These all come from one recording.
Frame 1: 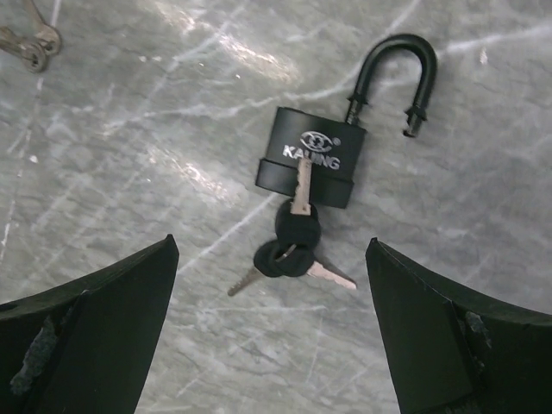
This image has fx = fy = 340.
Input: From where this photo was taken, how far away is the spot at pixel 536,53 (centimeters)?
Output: approximately 18.0 cm
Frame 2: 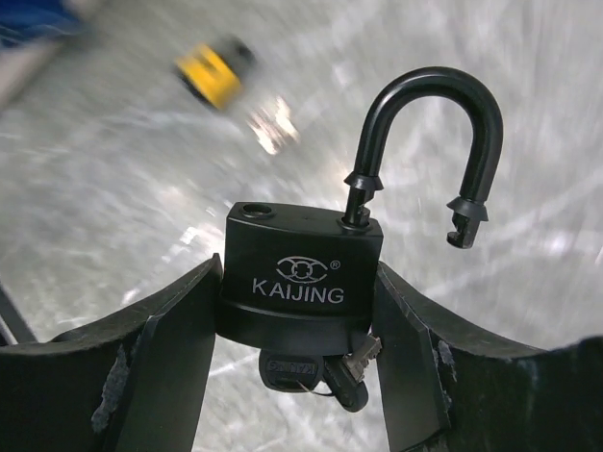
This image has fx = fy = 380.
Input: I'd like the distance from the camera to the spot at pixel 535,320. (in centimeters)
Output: approximately 29.6 cm
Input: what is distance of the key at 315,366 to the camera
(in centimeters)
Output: approximately 13.5 cm
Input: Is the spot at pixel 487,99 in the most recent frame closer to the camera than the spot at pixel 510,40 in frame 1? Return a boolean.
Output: true
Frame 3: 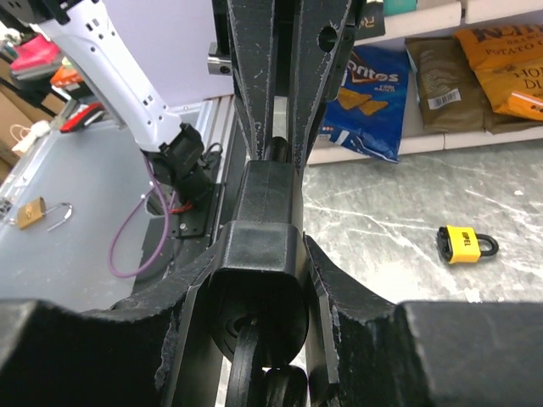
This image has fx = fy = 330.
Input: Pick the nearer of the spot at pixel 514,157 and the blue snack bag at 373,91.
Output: the spot at pixel 514,157
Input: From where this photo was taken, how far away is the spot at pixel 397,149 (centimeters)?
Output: approximately 53.2 cm
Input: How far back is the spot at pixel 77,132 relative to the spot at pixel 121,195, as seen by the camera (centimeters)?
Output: approximately 19.9 cm
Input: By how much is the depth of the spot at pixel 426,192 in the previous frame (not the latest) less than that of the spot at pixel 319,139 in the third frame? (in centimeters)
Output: 27.2 cm
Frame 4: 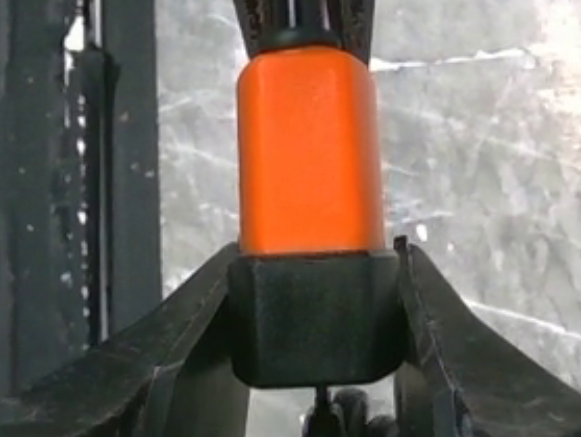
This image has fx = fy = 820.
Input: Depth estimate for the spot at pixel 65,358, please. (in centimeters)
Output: approximately 43.3 cm
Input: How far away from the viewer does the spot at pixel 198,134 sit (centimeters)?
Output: approximately 42.8 cm
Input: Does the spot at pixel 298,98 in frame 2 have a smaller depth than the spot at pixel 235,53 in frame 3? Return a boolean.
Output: false
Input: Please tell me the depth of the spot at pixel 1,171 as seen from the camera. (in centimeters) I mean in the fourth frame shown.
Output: approximately 45.0 cm
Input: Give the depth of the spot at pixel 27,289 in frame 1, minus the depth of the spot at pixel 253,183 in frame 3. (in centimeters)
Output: 17.9 cm
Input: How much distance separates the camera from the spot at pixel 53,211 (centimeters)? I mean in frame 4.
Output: approximately 44.2 cm
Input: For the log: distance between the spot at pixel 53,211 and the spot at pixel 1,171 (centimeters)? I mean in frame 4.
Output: approximately 3.8 cm
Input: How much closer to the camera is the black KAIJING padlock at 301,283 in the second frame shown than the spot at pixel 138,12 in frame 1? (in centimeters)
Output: 8.8 cm
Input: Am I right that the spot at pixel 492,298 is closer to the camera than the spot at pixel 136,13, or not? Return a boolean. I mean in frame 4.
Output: true
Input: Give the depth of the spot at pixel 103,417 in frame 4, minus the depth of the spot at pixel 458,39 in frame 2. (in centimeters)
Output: -25.5 cm
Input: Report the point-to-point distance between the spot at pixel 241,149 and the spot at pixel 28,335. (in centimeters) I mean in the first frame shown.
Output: approximately 17.3 cm
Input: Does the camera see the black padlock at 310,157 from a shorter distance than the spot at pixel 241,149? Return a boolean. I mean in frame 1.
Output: true
